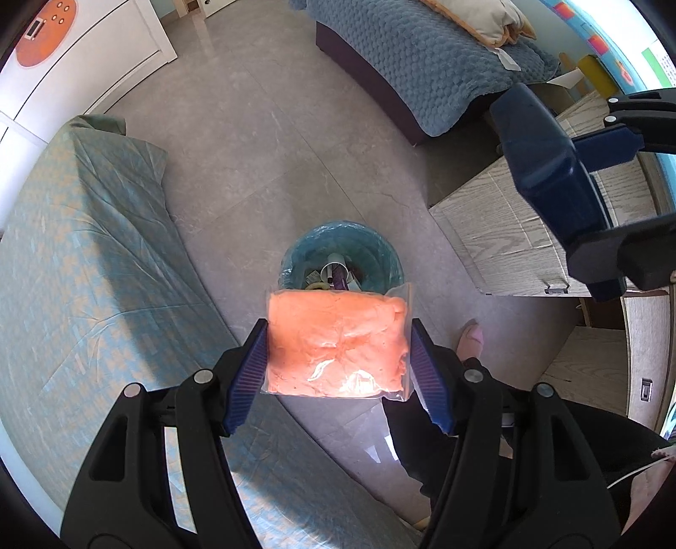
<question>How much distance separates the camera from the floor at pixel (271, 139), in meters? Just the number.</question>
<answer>0.803</answer>
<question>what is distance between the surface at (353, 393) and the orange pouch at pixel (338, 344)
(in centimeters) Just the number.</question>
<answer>2.4</answer>
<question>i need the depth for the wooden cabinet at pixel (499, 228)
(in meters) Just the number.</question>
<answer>0.545</answer>
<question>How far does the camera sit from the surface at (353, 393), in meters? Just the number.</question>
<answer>0.105</answer>
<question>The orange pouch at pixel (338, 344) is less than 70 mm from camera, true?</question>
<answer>nope</answer>
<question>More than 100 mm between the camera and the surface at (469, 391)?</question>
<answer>nope</answer>
